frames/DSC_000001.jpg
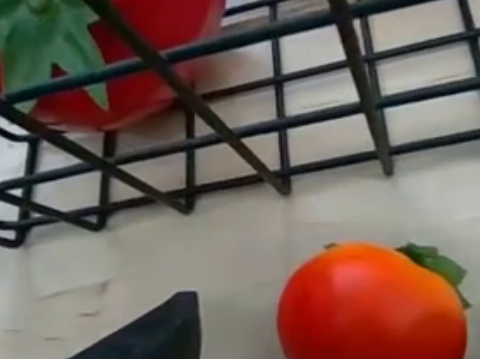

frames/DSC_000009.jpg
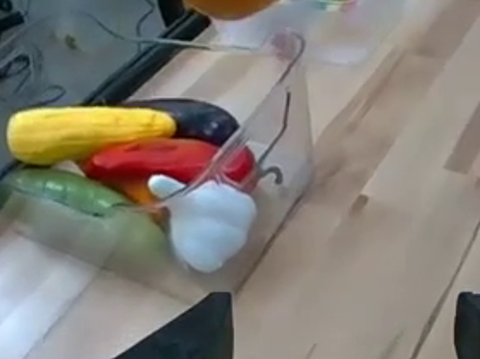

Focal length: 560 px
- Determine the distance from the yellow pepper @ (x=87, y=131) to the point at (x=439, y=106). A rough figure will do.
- About 273 millimetres.
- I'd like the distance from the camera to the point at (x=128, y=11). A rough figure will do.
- About 2915 millimetres.
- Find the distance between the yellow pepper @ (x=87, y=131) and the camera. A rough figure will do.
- About 421 millimetres.
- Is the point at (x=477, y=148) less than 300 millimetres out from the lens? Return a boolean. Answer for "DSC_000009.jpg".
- False
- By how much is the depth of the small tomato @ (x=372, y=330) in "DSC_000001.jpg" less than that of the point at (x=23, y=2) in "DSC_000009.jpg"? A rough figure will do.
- 3201 millimetres.
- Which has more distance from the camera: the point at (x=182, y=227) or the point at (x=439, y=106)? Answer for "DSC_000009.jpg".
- The point at (x=439, y=106).
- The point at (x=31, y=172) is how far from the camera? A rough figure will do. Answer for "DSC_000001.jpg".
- About 167 millimetres.
